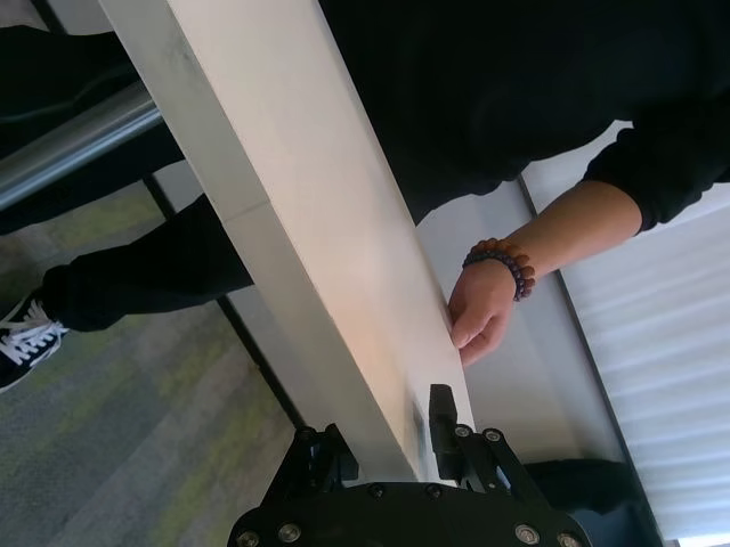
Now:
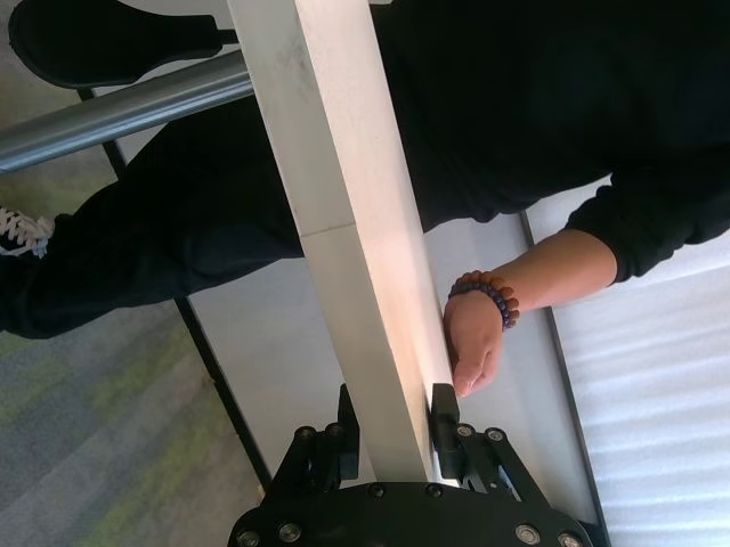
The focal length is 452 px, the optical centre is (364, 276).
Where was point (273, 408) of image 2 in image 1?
[314, 386]
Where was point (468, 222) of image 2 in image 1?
[470, 199]
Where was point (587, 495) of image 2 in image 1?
[613, 435]
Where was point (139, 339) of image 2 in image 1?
[189, 335]
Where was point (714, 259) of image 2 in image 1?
[710, 203]
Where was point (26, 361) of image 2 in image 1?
[102, 362]
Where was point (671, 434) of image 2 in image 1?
[686, 372]
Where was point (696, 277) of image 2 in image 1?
[694, 222]
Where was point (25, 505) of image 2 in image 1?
[120, 477]
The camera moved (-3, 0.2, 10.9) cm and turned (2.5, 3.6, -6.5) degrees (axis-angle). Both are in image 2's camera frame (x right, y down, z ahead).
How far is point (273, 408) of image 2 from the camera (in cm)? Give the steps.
Same point in image 1: (314, 386)
Lens distortion: small
Without the rotation = (314, 386) rotated by (-2.5, -3.6, 6.5) degrees = (271, 400)
Disparity in y = 400 - 408 = -8 px, too small to triangulate
Depth ≈ 140.7 cm
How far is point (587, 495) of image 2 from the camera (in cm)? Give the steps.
Same point in image 1: (613, 435)
Lens distortion: small
Without the rotation = (613, 435) rotated by (-2.5, -3.6, 6.5) degrees = (561, 478)
Disparity in x = 561 - 587 = -26 px
Pixels from centre = 561 - 364 = 197 px
Depth = (focal length × move right - pixels from centre × move ahead) / disparity = (452 × (-3) - 197 × 10.9) / (-26) = (-1356 - 2147.3) / (-26) = -3503.3 / (-26) = 134.7 cm
